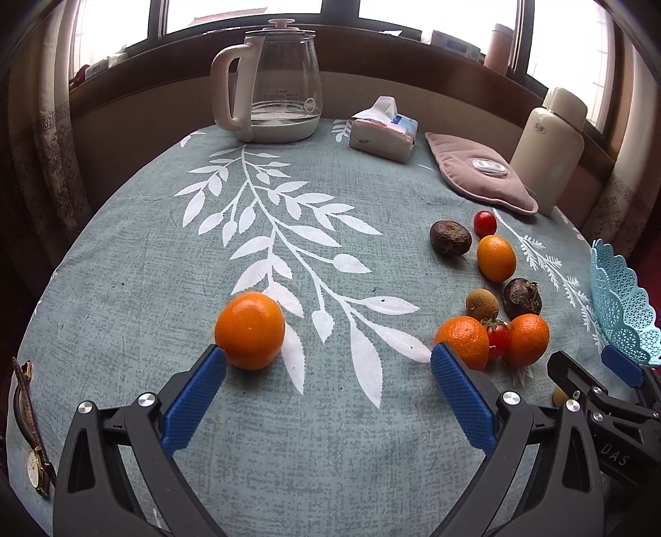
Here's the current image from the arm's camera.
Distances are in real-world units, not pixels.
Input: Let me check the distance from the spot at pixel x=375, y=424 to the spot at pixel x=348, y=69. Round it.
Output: 60 centimeters.
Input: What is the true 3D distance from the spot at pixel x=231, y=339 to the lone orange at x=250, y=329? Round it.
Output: 1 centimeter.
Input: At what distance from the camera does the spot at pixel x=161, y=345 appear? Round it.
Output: 13 centimeters.
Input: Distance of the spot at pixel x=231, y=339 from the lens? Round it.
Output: 12 centimeters.
